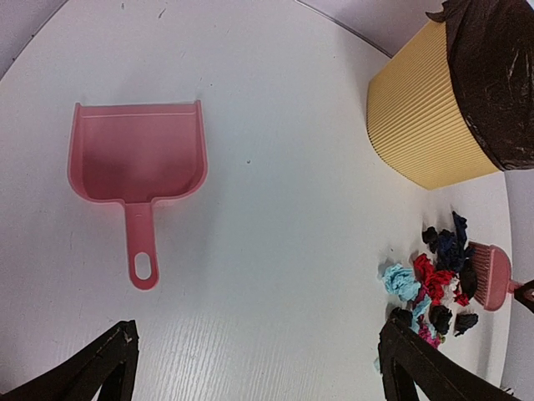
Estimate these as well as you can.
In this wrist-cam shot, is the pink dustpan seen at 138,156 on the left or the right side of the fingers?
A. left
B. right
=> A
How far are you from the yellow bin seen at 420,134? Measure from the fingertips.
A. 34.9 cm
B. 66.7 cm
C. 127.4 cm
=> A
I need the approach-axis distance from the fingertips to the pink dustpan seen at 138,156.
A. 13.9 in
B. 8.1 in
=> B
